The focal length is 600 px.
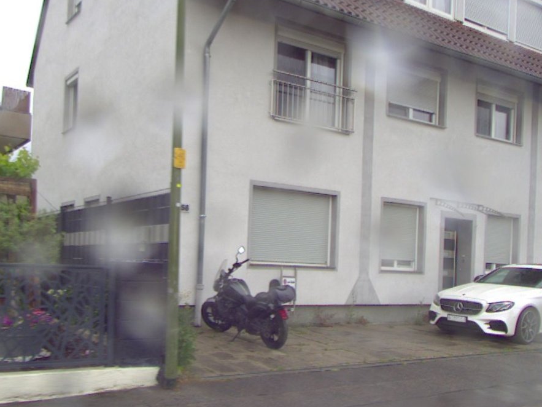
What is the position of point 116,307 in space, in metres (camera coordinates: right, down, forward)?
(-1.66, 1.07, 6.29)

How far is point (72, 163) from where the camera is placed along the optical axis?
14.9 metres

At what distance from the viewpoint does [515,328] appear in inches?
454

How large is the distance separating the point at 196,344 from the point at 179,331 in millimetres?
1336

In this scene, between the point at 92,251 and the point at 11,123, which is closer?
the point at 92,251

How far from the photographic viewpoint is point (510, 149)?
1699 cm

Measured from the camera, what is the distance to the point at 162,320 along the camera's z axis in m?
6.34

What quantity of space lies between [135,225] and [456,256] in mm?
10508

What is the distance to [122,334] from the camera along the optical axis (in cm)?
629

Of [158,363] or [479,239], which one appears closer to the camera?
[158,363]

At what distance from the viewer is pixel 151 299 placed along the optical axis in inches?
255

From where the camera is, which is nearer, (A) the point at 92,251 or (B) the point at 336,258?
(A) the point at 92,251

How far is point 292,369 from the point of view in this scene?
321 inches

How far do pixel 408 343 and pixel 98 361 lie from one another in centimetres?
558

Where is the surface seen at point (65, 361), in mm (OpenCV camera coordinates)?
(-2143, 1571, 6008)

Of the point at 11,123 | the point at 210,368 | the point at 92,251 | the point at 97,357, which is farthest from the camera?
the point at 11,123

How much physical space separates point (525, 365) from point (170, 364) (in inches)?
219

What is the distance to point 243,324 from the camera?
9.33 metres

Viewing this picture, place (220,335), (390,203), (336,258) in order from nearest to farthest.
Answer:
(220,335)
(336,258)
(390,203)

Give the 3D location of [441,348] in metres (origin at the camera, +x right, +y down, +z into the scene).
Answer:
(2.74, 2.26, 9.93)

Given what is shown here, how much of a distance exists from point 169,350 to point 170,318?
0.33 metres

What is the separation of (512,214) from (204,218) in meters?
9.64

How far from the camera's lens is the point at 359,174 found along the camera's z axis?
44.2 ft
